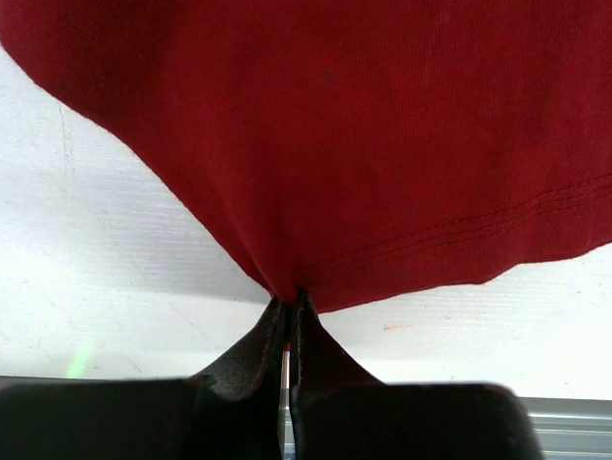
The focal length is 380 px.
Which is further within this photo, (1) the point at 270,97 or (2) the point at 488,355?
(2) the point at 488,355

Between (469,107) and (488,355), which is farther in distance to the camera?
(488,355)

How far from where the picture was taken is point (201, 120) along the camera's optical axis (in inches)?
4.03

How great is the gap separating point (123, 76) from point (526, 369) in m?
0.203

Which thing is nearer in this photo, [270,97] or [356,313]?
[270,97]

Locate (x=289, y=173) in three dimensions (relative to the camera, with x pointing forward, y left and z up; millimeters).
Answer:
(112, 5, 17)

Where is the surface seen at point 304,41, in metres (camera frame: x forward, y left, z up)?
(0.090, 0.000, 0.044)

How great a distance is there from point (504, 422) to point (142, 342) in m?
0.173

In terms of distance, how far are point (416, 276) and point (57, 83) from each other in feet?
0.389

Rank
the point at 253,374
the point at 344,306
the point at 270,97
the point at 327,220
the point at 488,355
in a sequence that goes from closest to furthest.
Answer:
the point at 253,374
the point at 270,97
the point at 327,220
the point at 344,306
the point at 488,355

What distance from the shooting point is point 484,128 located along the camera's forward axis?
0.339 feet

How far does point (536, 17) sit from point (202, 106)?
0.272 feet

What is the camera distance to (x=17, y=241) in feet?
0.447

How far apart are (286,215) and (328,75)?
45 mm

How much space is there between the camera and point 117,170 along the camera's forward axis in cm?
11.6

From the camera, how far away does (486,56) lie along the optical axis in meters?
0.092

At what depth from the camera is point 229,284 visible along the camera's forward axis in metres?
0.147

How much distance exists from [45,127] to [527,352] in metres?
0.204

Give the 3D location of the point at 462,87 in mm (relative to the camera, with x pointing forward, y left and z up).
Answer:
(97, -40, 36)

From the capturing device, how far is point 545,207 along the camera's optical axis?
117 millimetres

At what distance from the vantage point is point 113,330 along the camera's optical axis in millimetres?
168

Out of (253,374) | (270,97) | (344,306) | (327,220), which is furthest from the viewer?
(344,306)

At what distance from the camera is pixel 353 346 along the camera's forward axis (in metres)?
0.170
